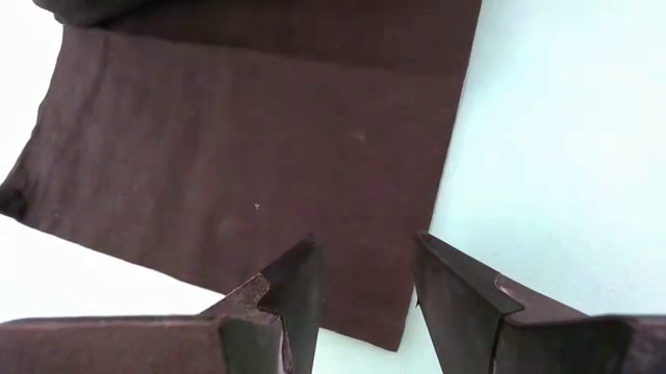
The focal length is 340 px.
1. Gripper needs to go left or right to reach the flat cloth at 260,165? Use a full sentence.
From the hand's current position, the flat cloth at 260,165 is to the left.
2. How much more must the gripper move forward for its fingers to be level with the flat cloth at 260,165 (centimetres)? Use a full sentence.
Looking down the gripper's axis, the fingertips are behind the flat cloth at 260,165 by 6.0 centimetres.
